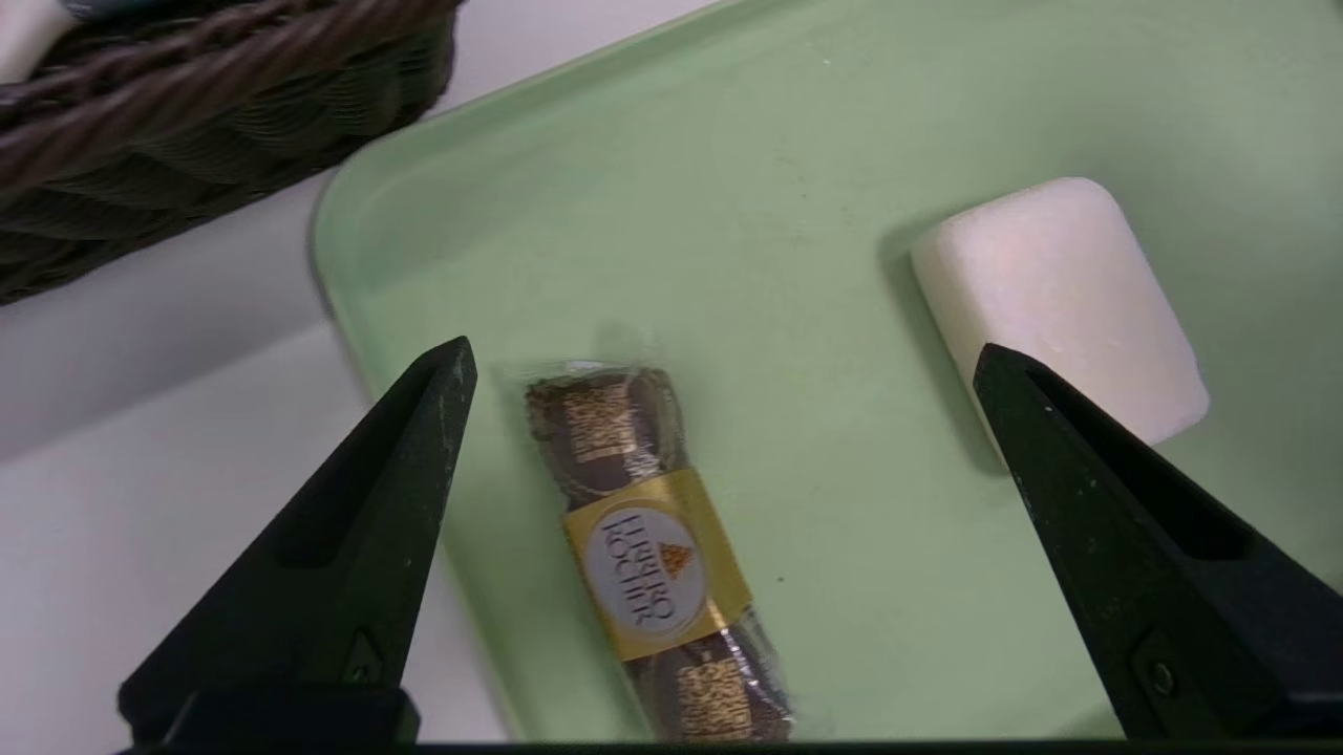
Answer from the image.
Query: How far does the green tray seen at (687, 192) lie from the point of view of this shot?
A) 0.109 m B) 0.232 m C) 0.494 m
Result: B) 0.232 m
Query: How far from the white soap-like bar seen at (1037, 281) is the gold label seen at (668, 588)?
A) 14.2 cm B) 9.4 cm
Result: A) 14.2 cm
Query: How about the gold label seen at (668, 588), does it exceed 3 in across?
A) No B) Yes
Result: A) No
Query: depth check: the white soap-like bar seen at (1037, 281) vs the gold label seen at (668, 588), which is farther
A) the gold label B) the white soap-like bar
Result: B) the white soap-like bar
